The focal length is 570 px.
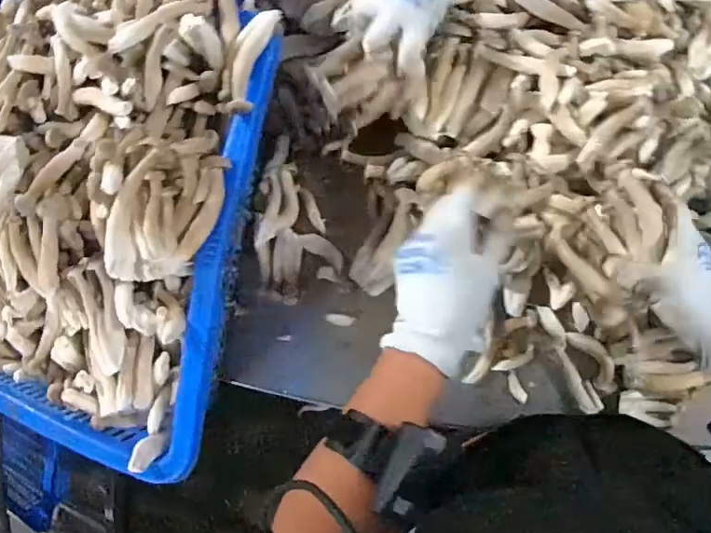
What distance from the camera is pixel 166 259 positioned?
0.507 m

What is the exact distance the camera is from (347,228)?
2.307 ft

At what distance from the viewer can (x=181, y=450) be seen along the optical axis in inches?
19.77

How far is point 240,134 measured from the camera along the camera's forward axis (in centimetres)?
52.6

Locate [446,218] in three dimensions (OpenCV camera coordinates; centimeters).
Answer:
(6.9, -3.7, 43.2)

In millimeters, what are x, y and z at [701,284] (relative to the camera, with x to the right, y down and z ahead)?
(261, 20, 381)

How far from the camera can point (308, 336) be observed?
677mm

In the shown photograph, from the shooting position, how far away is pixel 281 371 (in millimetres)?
685

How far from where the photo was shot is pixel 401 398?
41.9cm

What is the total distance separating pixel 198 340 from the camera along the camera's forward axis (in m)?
0.501

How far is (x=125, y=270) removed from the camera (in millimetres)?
506
